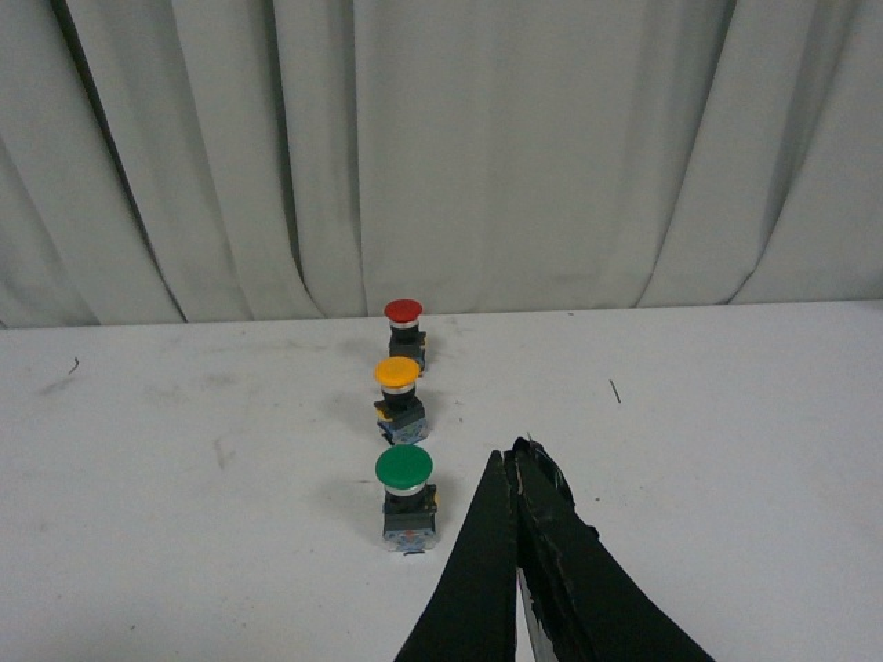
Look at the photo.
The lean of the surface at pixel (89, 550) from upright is 90°.
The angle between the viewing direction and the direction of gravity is 58°.
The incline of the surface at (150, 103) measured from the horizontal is 84°.
